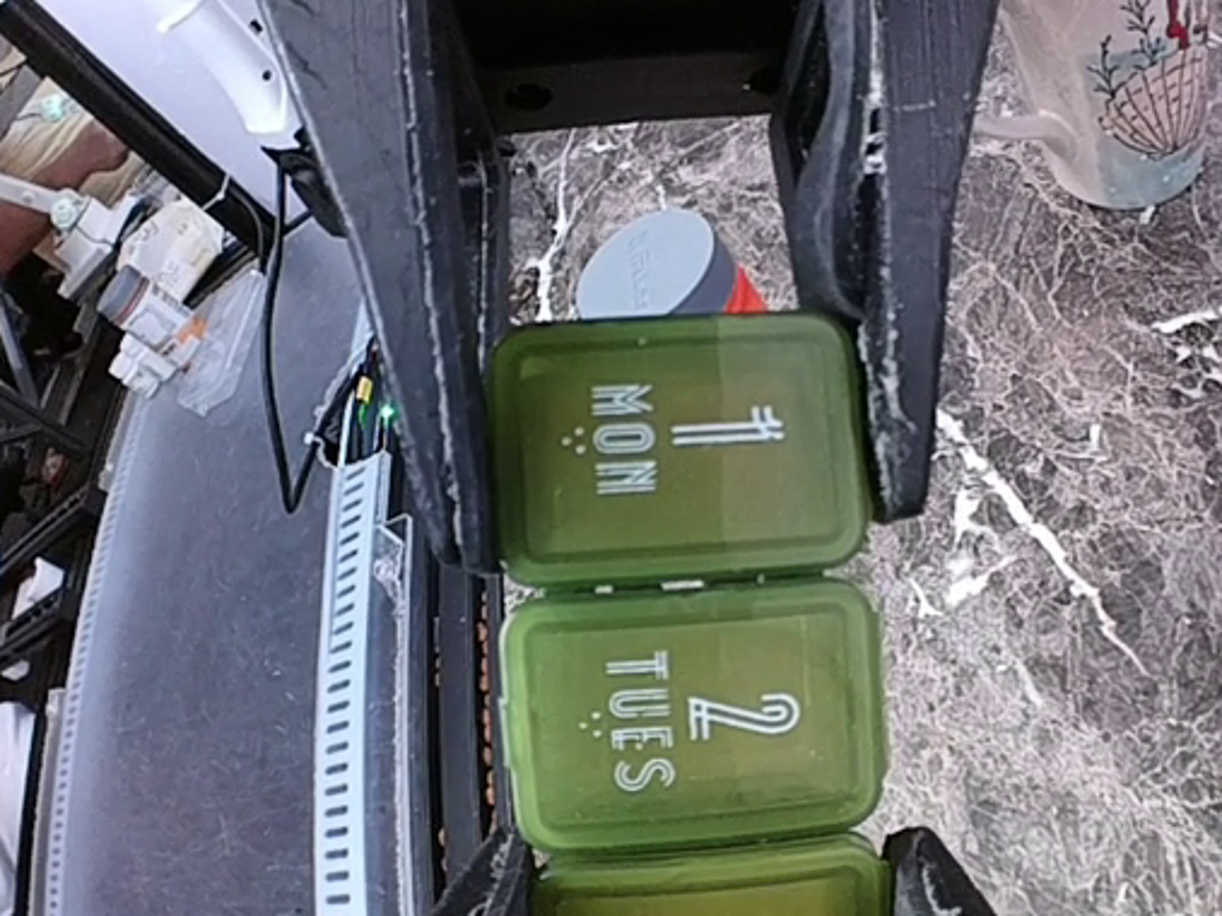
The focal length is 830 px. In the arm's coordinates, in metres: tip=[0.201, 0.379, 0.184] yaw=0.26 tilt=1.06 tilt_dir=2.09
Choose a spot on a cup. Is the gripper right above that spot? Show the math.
Cup: at (1105, 8)
Going straight down, the gripper lands at: (713, 869)
Offset right in the picture ≈ 0.117 m
Offset up in the picture ≈ 0.236 m
Picture right, in the arm's axes = (cos(yaw), sin(yaw)) = (cos(0.26), sin(0.26)) = (0.966, 0.257)
Picture up, in the arm's axes = (-sin(yaw), cos(yaw)) = (-0.257, 0.966)
Move = offset right × picture right + offset up × picture up = 0.117 × (0.966, 0.257) + 0.236 × (-0.257, 0.966) = (0.052, 0.258) m
Goal = tip + move = (0.201, 0.379) + (0.052, 0.258) = (0.253, 0.637) m
Length of the move = √(0.052² + 0.258²) = 0.263 m
Lined up (within 0.02 m)? 0.263 ≥ 0.02, so no
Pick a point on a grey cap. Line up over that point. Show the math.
Grey cap: at (666, 266)
Going straight down, the gripper lands at: (713, 869)
Offset right in the picture ≈ -0.045 m
Offset up in the picture ≈ 0.178 m
Picture right, in the arm's axes = (cos(yaw), sin(yaw)) = (cos(0.26), sin(0.26)) = (0.966, 0.257)
Picture up, in the arm's axes = (-sin(yaw), cos(yaw)) = (-0.257, 0.966)
Move = offset right × picture right + offset up × picture up = -0.045 × (0.966, 0.257) + 0.178 × (-0.257, 0.966) = (-0.089, 0.160) m
Goal = tip + move = (0.201, 0.379) + (-0.089, 0.160) = (0.112, 0.539) m
Length of the move = √((-0.089)² + 0.160²) = 0.183 m
Lined up before moving (within 0.02 m)? 0.183 ≥ 0.02, so no
